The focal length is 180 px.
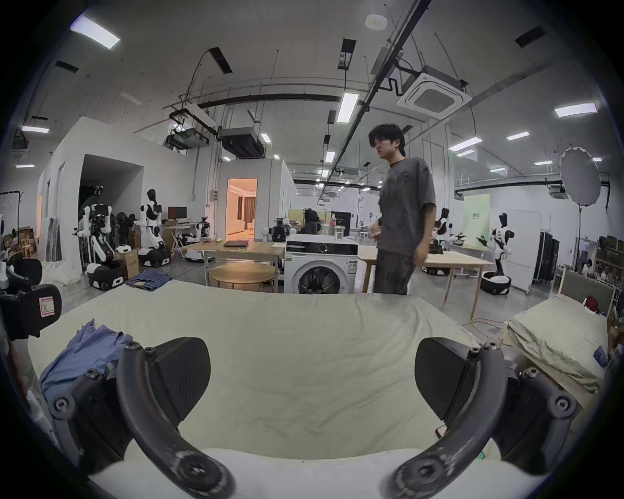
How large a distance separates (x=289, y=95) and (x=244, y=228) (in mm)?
4762

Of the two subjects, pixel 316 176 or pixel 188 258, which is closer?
pixel 188 258

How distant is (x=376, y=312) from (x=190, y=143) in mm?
6555

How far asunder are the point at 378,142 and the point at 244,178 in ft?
19.35

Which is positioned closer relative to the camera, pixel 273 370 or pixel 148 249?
pixel 273 370

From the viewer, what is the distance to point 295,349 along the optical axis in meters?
0.58

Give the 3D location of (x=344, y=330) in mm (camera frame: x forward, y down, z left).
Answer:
(715, 336, -133)

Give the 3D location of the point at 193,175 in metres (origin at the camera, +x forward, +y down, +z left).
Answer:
(5.046, -2.473, 3.967)

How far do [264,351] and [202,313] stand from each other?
396 millimetres

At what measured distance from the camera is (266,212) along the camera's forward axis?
6.21 meters

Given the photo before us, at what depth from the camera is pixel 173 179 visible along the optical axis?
4.31m

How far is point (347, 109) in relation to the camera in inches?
121.96

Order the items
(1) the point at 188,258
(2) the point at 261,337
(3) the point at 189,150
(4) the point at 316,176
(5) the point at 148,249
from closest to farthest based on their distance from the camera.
1. (2) the point at 261,337
2. (5) the point at 148,249
3. (1) the point at 188,258
4. (3) the point at 189,150
5. (4) the point at 316,176

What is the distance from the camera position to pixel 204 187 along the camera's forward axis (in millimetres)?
5183

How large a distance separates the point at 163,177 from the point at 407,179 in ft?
19.27

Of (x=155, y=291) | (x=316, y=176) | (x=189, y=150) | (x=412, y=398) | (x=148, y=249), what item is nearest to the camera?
(x=412, y=398)

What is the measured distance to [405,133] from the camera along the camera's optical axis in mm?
6299

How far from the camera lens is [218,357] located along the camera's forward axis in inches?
19.00

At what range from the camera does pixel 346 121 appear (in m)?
3.60

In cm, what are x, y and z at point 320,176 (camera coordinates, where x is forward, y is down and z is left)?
(800.0, -334.0, -40.5)

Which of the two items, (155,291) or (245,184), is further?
(245,184)

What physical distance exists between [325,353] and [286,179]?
23.426ft

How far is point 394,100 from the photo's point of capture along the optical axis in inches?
166.19
